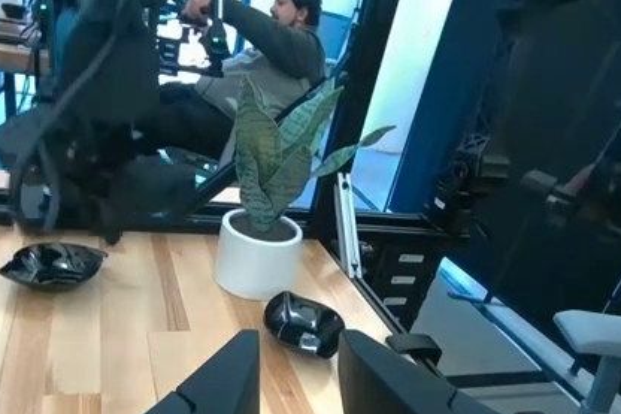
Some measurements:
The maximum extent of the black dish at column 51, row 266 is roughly 9.4 centimetres.
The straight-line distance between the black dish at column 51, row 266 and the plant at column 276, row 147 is 25.8 centimetres.
